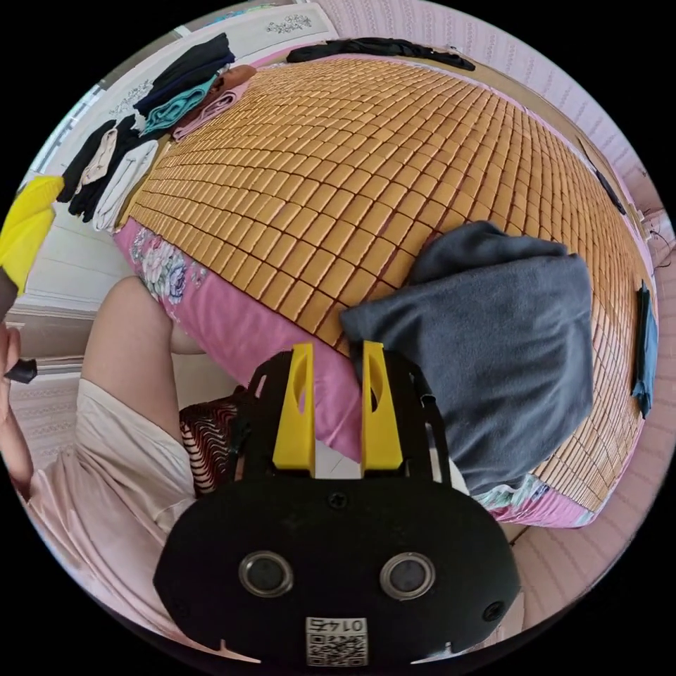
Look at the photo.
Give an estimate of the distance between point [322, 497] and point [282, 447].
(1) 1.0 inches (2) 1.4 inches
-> (1)
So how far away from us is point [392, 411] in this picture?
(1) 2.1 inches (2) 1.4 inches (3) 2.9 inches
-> (3)
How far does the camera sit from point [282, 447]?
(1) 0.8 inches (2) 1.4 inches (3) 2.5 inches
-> (3)
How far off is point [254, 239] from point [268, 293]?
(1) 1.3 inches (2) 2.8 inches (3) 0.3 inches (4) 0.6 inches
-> (2)
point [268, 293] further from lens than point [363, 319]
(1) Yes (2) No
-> (1)
